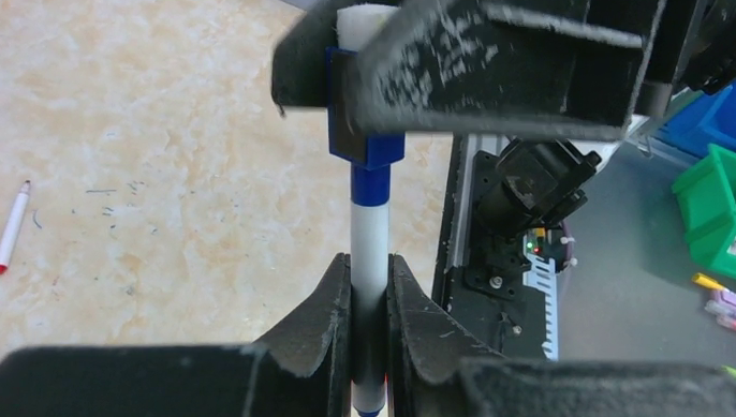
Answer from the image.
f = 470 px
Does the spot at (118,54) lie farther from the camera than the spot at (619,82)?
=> Yep
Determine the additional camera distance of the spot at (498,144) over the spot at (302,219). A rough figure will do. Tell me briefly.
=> The spot at (498,144) is farther by 152 mm.
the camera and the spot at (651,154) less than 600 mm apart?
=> Nope
